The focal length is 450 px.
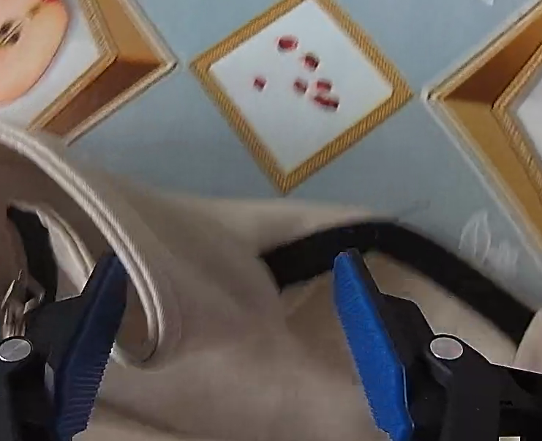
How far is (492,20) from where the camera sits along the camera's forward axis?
0.158m

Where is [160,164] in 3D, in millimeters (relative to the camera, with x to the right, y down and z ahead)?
(-42, -21, 167)

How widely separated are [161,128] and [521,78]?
0.147 metres

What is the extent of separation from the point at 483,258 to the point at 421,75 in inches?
2.87

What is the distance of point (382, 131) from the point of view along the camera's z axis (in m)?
0.162

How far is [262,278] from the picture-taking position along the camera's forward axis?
0.140 meters

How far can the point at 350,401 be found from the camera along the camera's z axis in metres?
0.139

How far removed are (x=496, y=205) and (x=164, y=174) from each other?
12.6 cm

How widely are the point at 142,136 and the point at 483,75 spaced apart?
0.138m

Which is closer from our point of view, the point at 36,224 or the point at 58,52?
the point at 36,224

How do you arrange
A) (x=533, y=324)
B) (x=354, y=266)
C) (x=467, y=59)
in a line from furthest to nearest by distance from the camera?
(x=467, y=59), (x=533, y=324), (x=354, y=266)

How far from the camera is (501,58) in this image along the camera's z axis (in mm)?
157

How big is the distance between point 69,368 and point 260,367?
7.9 cm

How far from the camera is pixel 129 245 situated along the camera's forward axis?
0.327ft

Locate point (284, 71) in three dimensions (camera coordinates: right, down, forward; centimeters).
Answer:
(0.6, -5.7, 16.8)

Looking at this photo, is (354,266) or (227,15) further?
(227,15)

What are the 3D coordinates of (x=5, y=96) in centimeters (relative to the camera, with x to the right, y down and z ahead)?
(-11.7, -5.2, 16.9)

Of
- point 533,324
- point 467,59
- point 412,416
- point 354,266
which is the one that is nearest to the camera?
point 412,416

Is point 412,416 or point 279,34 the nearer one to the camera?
point 412,416

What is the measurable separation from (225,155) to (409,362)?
11.1 cm

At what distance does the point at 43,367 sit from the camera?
7.1cm

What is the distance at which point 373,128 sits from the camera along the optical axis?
0.163m

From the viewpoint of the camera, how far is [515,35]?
15.7 centimetres
